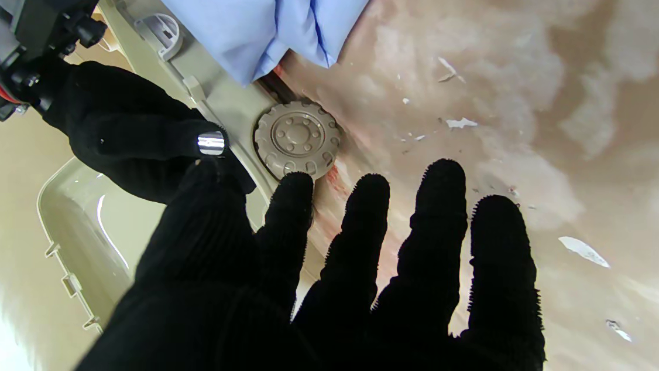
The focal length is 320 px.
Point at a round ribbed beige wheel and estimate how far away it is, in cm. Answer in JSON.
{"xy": [297, 139], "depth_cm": 20.8}
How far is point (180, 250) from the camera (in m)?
0.063
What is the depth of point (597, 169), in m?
0.108
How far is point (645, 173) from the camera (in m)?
0.097
